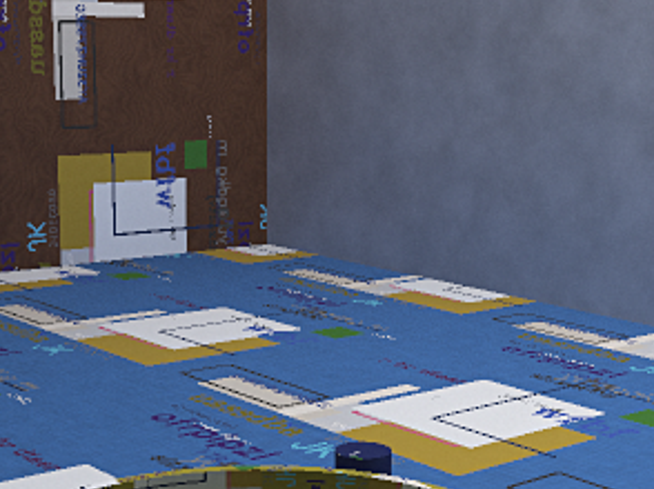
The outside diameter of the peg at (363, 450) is 1.2 in.
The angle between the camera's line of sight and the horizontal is 9°.
